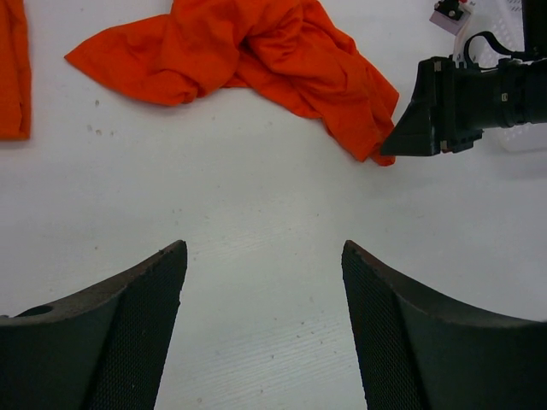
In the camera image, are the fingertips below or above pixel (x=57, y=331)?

above

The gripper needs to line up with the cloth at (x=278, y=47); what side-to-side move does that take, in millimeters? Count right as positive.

10

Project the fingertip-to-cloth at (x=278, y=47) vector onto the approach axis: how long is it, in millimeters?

358

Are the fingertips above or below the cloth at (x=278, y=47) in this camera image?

below

